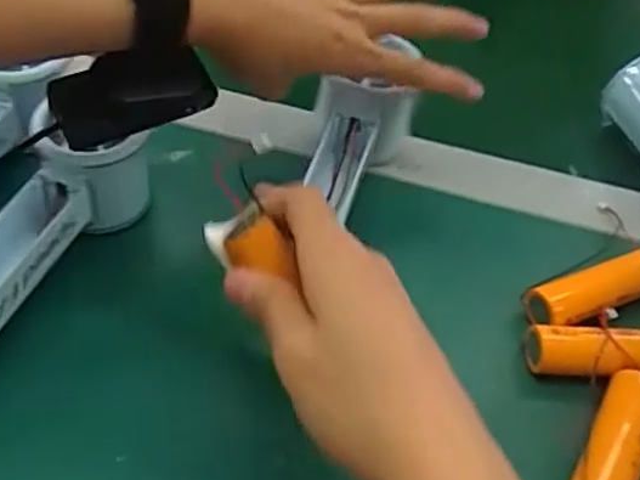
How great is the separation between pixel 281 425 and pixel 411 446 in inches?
4.25

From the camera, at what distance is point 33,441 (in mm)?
336

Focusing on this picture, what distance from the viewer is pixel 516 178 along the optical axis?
46.1 cm

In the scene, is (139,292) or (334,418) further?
(139,292)

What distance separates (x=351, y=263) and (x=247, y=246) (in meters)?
0.043

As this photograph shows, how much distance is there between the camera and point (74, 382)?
0.356m

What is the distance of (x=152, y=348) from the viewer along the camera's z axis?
36.9 centimetres

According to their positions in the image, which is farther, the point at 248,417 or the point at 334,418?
the point at 248,417

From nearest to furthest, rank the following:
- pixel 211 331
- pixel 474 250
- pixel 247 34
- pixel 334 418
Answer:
pixel 334 418, pixel 247 34, pixel 211 331, pixel 474 250

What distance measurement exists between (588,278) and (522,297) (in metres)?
0.033

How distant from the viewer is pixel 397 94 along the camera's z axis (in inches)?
16.10

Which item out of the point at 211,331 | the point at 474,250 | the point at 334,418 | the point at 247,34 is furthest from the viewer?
the point at 474,250

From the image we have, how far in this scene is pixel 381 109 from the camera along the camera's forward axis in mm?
413

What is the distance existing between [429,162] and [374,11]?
0.369 feet

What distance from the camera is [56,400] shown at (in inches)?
13.75

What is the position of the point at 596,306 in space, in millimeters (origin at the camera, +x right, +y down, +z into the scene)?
(132, 30, 387)

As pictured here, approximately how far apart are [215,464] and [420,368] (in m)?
0.118

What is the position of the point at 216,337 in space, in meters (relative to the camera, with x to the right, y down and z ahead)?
(-0.050, 0.045, 0.369)

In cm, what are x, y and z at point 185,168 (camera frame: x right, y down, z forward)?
(-7.8, -4.2, 43.6)

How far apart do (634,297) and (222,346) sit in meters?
0.201

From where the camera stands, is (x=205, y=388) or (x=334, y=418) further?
(x=205, y=388)

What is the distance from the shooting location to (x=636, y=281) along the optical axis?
39.7 cm

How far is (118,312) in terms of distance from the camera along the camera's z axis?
378mm
